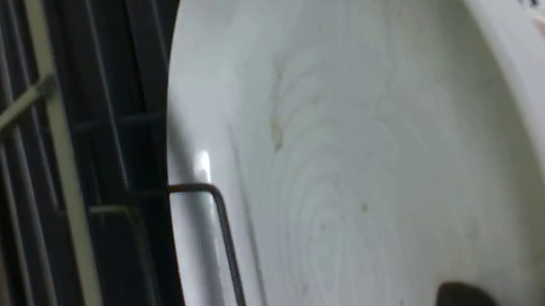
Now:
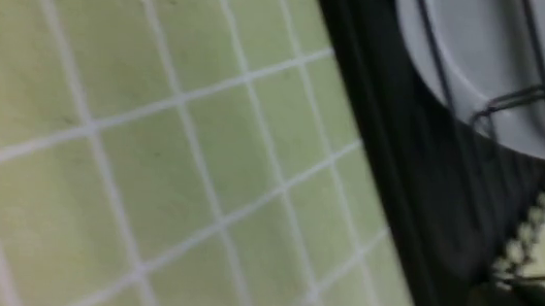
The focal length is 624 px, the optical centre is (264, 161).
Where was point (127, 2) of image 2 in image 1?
out of view
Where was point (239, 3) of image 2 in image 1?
out of view
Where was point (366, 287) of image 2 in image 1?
out of view
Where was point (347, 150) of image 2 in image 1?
out of view
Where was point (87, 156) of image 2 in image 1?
out of view
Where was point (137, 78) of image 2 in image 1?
out of view
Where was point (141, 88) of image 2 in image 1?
out of view
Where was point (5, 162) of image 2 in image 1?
out of view
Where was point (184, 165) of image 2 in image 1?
out of view
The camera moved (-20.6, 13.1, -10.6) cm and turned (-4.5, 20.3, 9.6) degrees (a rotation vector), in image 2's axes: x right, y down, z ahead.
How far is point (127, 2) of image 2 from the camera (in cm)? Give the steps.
In image 1: out of view, so can't triangulate
Depth ≈ 19.5 cm
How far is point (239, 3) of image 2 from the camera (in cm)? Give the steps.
In image 1: out of view, so can't triangulate
Depth ≈ 23.0 cm
